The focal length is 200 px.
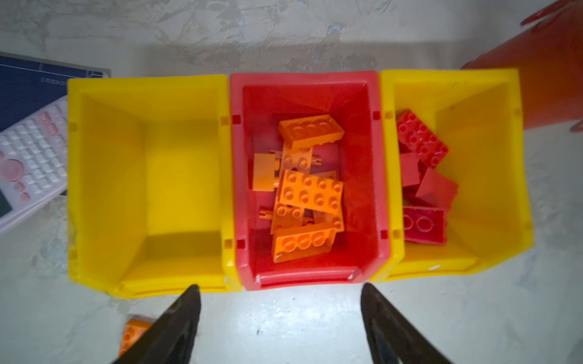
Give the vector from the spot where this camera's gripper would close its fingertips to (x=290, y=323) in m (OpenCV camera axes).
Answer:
(0.013, 0.109, 0.141)

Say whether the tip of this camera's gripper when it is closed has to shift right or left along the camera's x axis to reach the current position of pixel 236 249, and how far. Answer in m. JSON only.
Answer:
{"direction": "left", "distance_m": 0.032}

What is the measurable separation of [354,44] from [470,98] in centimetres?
13.3

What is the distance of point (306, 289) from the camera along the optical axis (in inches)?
9.32

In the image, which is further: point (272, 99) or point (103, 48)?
point (103, 48)

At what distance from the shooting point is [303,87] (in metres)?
0.167

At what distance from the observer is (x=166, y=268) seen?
20.2cm

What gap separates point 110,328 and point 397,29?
0.469 meters

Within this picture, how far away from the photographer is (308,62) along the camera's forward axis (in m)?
0.244

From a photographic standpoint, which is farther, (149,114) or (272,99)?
(149,114)

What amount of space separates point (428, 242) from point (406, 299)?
87mm

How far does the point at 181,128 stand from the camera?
0.762 feet

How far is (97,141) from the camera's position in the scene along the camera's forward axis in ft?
0.550

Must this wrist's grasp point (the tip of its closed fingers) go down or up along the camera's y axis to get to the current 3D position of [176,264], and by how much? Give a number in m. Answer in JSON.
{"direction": "down", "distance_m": 0.034}

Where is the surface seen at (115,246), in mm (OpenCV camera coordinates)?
(-149, 60, 184)

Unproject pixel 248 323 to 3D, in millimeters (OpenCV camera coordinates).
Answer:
(-36, 158, 233)

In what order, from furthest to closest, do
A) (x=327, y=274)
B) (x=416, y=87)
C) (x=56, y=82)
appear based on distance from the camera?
(x=56, y=82) → (x=327, y=274) → (x=416, y=87)

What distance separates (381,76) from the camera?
0.542ft

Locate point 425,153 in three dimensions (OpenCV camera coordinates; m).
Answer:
(0.158, -0.023, 0.222)

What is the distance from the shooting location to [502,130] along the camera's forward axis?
17.8 cm

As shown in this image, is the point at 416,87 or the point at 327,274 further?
the point at 327,274

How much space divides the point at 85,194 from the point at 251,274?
14.1 centimetres

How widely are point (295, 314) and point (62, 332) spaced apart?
0.842 ft

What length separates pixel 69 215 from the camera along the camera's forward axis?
15.2 centimetres

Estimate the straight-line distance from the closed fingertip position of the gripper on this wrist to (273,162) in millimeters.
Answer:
111

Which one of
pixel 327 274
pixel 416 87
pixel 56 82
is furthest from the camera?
pixel 56 82

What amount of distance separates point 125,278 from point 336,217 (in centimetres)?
21.2
